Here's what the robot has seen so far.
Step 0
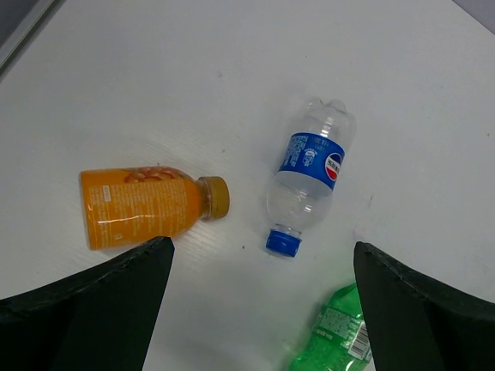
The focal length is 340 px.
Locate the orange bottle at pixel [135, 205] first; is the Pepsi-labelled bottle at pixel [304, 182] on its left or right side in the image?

right

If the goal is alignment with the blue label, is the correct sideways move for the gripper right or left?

right

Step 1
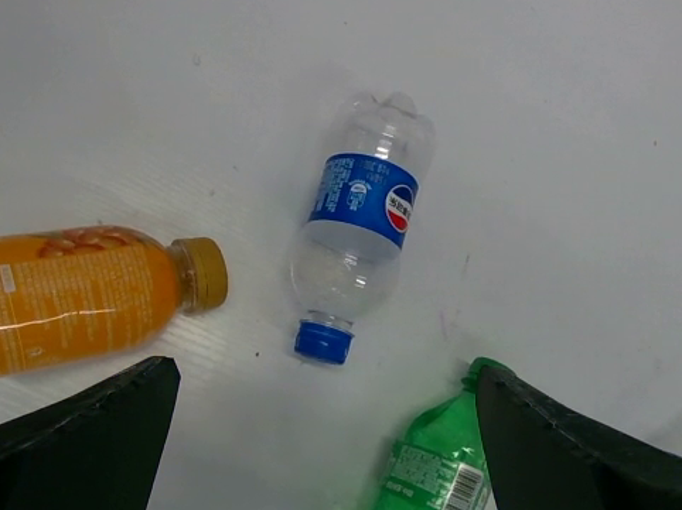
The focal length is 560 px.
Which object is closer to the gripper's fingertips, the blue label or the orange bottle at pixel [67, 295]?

the orange bottle

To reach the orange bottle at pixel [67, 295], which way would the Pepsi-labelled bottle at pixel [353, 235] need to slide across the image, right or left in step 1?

left

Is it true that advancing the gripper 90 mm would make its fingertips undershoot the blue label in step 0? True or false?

true

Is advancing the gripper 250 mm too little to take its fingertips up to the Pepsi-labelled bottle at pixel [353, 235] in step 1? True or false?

false

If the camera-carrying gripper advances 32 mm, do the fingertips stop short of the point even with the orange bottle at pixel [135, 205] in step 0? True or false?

true

